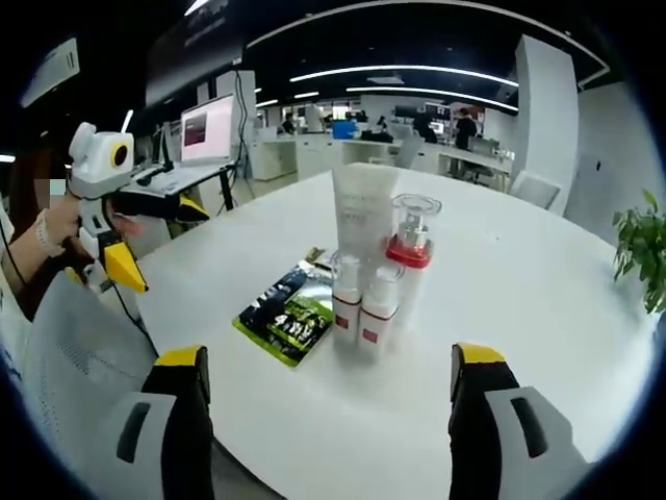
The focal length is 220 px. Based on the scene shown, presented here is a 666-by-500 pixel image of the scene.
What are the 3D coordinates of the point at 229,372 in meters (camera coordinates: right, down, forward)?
(-0.114, 0.138, 0.205)

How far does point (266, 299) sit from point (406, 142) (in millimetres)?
2286

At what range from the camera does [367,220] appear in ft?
0.61

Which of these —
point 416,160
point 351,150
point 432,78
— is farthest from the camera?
point 432,78

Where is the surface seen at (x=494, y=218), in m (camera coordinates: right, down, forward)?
(0.513, -0.102, 0.540)

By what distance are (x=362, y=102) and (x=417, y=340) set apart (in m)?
5.43

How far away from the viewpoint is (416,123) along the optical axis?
375.7 centimetres

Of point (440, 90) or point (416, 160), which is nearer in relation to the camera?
point (416, 160)

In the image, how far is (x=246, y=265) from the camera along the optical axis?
1.254ft

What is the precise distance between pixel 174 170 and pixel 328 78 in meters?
5.07

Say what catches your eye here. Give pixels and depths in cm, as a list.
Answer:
- tall white tube (363, 214): 18.6 cm
- pump bottle (409, 250): 17.1 cm

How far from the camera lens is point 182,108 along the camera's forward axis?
3.13 m

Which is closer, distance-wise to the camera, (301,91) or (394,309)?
(394,309)

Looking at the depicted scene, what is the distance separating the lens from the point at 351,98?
4.29 metres

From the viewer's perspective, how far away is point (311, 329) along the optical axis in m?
0.26

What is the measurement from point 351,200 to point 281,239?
298mm

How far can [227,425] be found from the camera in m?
0.15

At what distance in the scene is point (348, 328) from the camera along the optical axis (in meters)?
0.21
